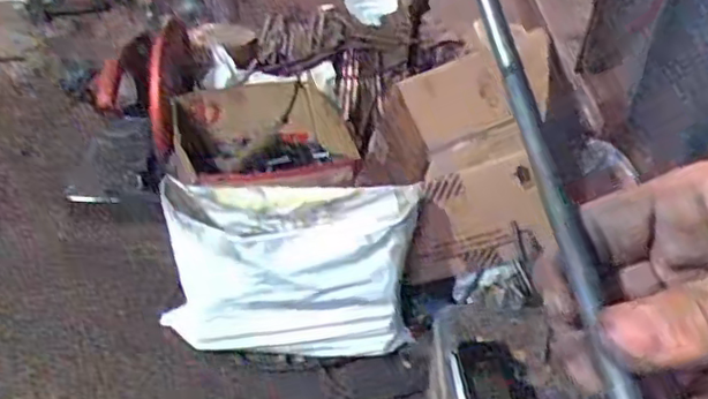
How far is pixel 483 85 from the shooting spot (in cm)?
163.3

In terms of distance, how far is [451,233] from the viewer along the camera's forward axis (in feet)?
4.206

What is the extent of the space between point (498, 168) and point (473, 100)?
435 mm

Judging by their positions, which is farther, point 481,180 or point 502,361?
point 481,180

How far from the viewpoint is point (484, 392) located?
81.7 cm

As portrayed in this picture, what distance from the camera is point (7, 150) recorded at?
1.538m

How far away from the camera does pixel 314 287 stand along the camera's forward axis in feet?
3.966

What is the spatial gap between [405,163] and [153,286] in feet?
2.005

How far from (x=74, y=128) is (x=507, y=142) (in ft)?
3.217

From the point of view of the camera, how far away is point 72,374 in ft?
4.085

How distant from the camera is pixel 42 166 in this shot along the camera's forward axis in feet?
5.161

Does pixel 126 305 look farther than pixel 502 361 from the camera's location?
Yes

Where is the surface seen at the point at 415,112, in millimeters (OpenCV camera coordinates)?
(137, -193, 1602)

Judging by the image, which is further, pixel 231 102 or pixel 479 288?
pixel 231 102

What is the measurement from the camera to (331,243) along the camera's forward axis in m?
1.172

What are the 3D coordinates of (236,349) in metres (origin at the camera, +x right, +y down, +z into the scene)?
(-0.214, 0.275, 1.322)

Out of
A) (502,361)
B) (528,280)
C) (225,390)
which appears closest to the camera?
(502,361)

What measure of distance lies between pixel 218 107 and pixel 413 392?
691 mm

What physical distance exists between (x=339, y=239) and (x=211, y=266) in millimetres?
217

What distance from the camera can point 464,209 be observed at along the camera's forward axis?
4.133 feet

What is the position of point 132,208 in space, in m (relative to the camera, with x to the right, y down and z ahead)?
(-0.494, 0.019, 1.609)

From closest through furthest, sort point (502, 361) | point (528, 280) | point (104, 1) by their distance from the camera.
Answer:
point (502, 361)
point (528, 280)
point (104, 1)

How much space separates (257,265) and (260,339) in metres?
0.204
